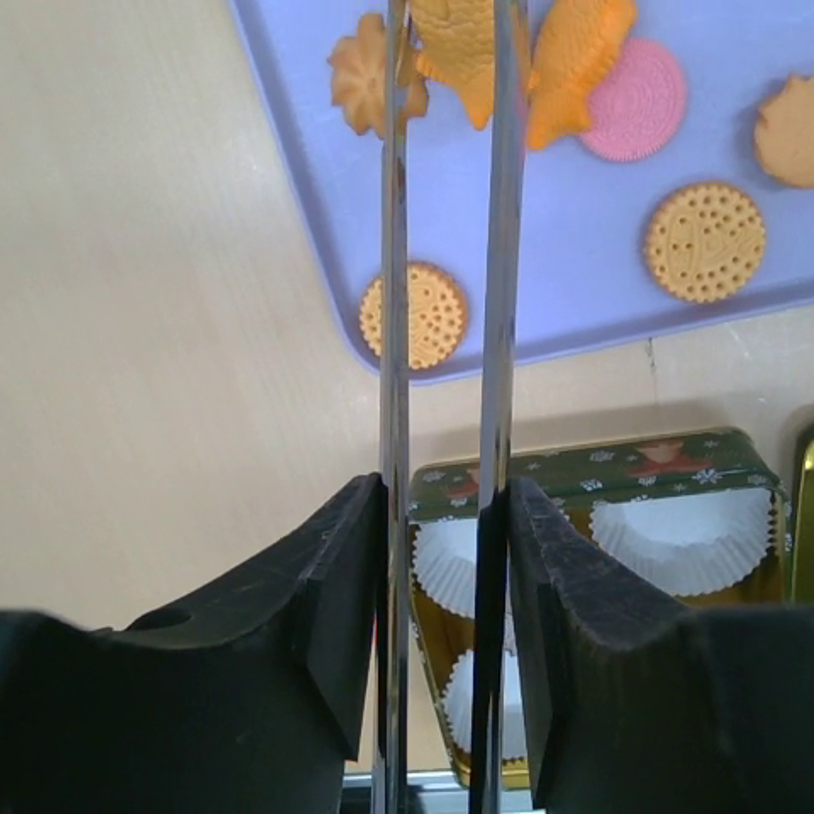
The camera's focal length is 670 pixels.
Give the along-axis distance from the fingertip plane to the orange fish-shaped cookie seen at 585,33.
(A) 7.7 centimeters (B) 16.7 centimeters
B

Determine whether the orange fish-shaped cookie seen at 585,33 is positioned to the right of the gripper in the frame.
(A) Yes (B) No
A

